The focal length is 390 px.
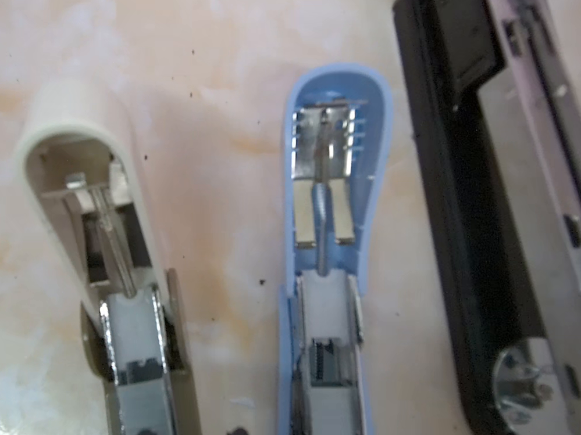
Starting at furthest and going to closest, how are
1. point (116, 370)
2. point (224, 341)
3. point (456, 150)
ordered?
point (456, 150)
point (224, 341)
point (116, 370)

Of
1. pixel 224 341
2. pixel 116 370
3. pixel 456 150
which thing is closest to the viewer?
pixel 116 370

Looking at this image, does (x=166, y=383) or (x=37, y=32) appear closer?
(x=166, y=383)

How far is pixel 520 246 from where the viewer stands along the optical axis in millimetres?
137

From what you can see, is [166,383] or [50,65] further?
[50,65]

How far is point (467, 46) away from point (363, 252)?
70mm

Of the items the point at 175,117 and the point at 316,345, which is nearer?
the point at 316,345

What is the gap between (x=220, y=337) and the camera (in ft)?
0.410

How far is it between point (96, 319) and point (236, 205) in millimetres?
59

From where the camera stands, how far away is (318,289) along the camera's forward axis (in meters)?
0.120

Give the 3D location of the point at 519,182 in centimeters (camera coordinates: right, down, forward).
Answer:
(6.1, -0.9, 13.1)

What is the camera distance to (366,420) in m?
0.117

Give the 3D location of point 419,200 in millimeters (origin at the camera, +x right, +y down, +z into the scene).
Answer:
(41, -5, 151)

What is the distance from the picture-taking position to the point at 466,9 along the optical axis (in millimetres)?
141

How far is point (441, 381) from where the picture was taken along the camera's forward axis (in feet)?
0.453

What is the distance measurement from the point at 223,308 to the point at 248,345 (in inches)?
0.53

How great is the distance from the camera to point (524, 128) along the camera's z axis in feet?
0.427

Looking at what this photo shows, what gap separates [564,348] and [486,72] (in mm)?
74

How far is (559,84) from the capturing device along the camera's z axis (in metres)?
0.134

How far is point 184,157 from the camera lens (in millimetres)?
136

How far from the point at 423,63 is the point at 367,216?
6.6 cm

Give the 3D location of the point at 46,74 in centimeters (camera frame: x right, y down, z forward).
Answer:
(-9.1, -5.1, 13.1)

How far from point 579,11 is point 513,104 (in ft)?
0.256
